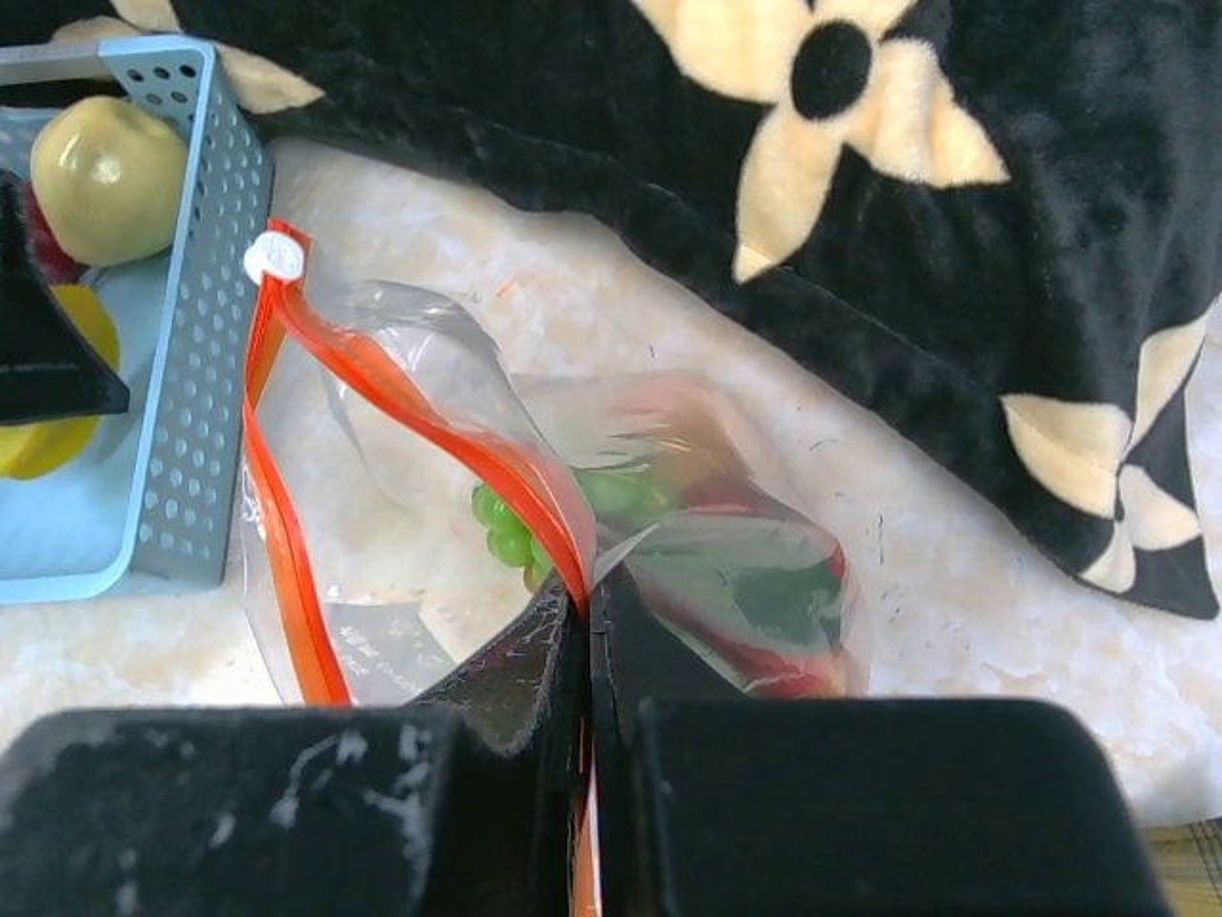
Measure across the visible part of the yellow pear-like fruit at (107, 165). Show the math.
True size ~ 9.0 cm
Edges: (91, 265), (118, 99)
Apparent size = sqrt((118 - 91)**2 + (265 - 99)**2) = 168 px
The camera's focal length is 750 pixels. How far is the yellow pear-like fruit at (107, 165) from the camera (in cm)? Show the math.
Distance = focal length * true size / apparent size = 750 * 9.0 / 168 = 40.2 cm
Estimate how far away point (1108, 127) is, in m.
0.264
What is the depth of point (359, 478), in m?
0.394
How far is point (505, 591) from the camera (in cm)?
37.1
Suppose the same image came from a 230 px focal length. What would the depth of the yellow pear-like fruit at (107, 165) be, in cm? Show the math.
Distance = focal length * true size / apparent size = 230 * 9.0 / 168 = 12.3 cm
